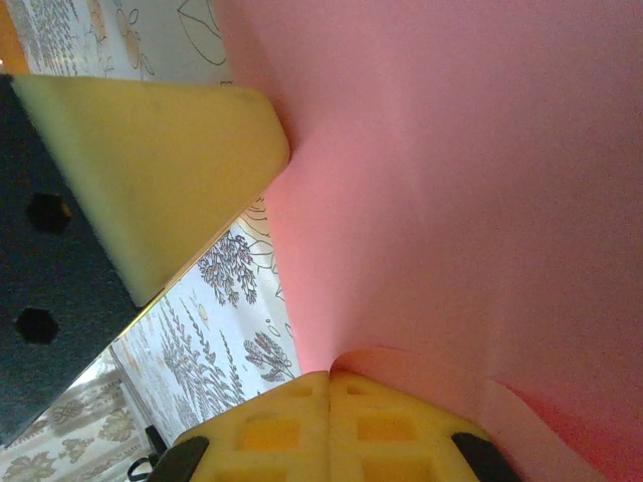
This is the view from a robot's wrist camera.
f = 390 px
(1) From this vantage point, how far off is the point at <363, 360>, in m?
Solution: Depth: 0.084 m.
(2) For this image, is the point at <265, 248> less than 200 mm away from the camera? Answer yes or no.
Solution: yes
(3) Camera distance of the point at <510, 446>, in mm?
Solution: 61 mm, roughly.
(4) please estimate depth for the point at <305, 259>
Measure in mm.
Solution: The depth is 90 mm.
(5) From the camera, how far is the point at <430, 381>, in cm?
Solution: It's 7.1 cm away.
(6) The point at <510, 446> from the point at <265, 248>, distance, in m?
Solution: I get 0.069 m.
